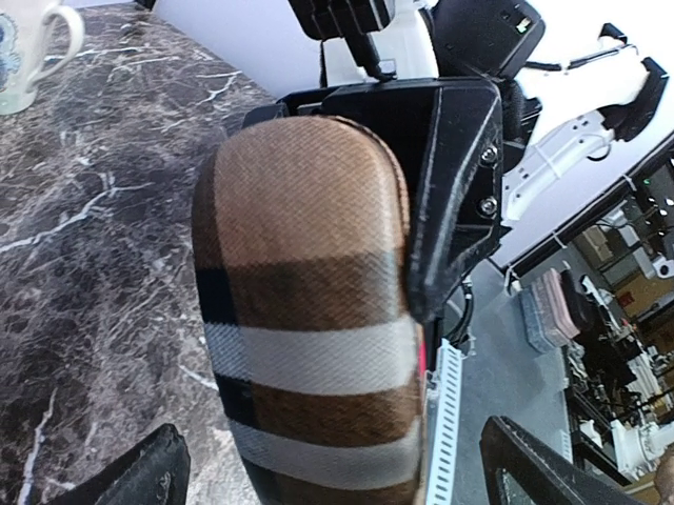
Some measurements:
- Tell me how far into the scene point (36, 408) sits, measured from the camera. Measure in millimetres. Answer in JSON.
- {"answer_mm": 164}
- What's the length of the vector from point (412, 106) to point (36, 408)? Measure in millimetres. Answer in JSON.
- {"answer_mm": 270}
- What depth does the camera see point (345, 266) at? Measure in millimetres. Answer in JSON.
- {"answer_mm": 80}
- Which of point (361, 195) and point (412, 106) is the camera farther from? Answer in JSON.
- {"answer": "point (412, 106)"}
